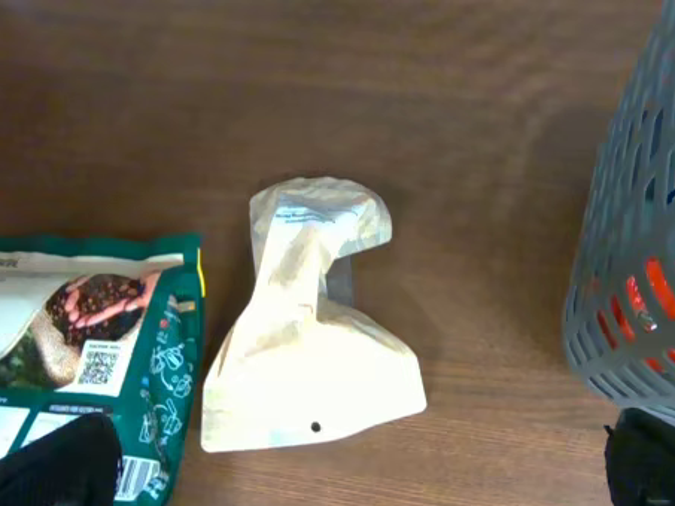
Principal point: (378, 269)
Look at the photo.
Input: Please determine the vector pointing from the gripper's fingertips to the cream paper pouch, with components in cm along the camera axes (x right, y down, z forward).
Output: (-4.0, 3.8, 22.2)
Input: camera frame (x right, y down, z forward): where is the green packet relative to the fingertip point, in cm?
Output: (-20.6, 0.9, 20.8)
